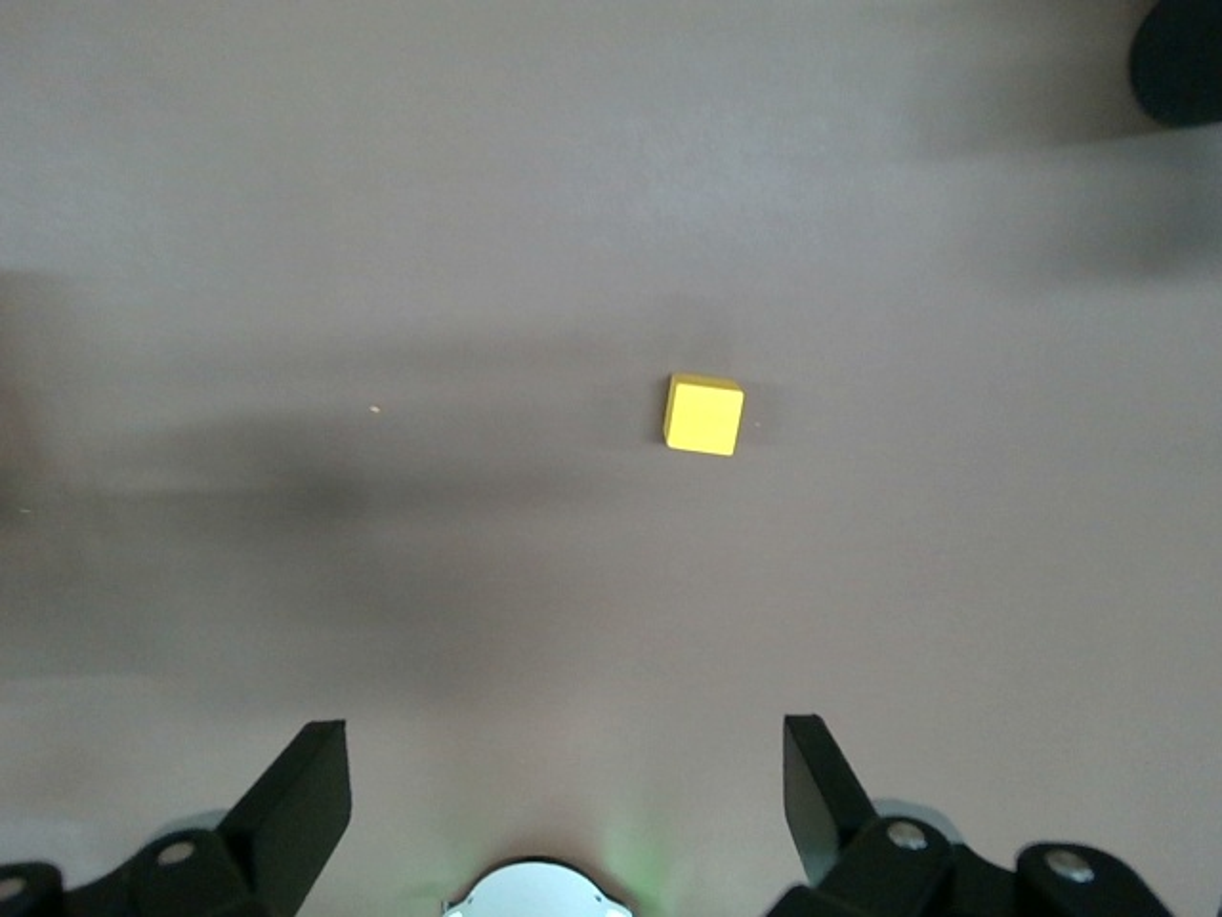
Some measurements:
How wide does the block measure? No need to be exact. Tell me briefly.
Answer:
Probably around 5 cm.
